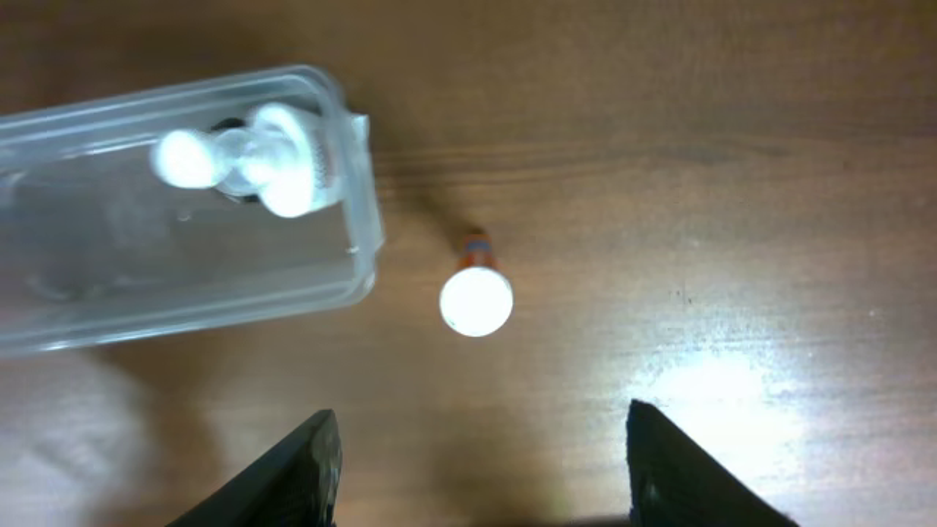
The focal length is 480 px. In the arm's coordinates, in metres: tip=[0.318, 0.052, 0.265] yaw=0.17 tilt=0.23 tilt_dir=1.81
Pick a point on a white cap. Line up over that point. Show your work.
White cap: at (476, 297)
Going straight down, the gripper lands at: (470, 277)
Offset right in the picture ≈ 0.002 m
Offset up in the picture ≈ -0.010 m
Picture right, in the arm's axes = (cos(yaw), sin(yaw)) = (cos(0.17), sin(0.17)) = (0.986, 0.169)
Picture up, in the arm's axes = (-sin(yaw), cos(yaw)) = (-0.169, 0.986)
Move = offset right × picture right + offset up × picture up = 0.002 × (0.986, 0.169) + (-0.010) × (-0.169, 0.986) = (0.004, -0.010) m
Goal = tip + move = (0.318, 0.052) + (0.004, -0.010) = (0.322, 0.042) m
Distance to move = √(0.004² + (-0.010)²) = 0.011 m
Lined up before moving (within 0.02 m)? 0.011 < 0.02, so yes
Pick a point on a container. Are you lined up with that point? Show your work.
Container: at (141, 258)
Going straight down, the gripper lands at: (470, 277)
Offset right in the picture ≈ -0.263 m
Offset up in the picture ≈ -0.020 m (measured in the arm's xy plane; from this camera angle, the point appears above the landing spot)
Picture right, in the arm's axes = (cos(yaw), sin(yaw)) = (cos(0.17), sin(0.17)) = (0.986, 0.169)
Picture up, in the arm's axes = (-sin(yaw), cos(yaw)) = (-0.169, 0.986)
Move = offset right × picture right + offset up × picture up = -0.263 × (0.986, 0.169) + (-0.020) × (-0.169, 0.986) = (-0.256, -0.064) m
Goal = tip + move = (0.318, 0.052) + (-0.256, -0.064) = (0.062, -0.012) m
Distance to move = √((-0.256)² + (-0.064)²) = 0.264 m
Lined up (within 0.02 m)? 0.264 ≥ 0.02, so no
